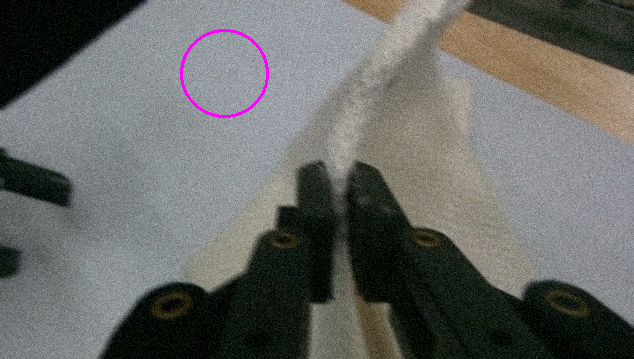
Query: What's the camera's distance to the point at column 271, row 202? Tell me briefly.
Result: Approximately 22.9 cm.
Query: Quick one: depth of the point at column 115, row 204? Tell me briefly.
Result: Roughly 26.3 cm from the viewpoint.
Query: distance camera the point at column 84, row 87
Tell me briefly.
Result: Looks like 34.4 cm.
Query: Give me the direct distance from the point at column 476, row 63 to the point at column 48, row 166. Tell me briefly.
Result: Close to 39.5 cm.
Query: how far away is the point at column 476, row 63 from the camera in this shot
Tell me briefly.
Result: It's about 27.1 cm away.
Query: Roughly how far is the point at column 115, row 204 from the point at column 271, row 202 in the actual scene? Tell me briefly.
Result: ~13.6 cm
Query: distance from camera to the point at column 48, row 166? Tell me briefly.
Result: It's 30.0 cm away.
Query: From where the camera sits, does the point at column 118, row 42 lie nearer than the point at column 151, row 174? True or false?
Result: False
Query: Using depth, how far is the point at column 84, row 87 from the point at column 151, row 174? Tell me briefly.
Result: ~16.3 cm
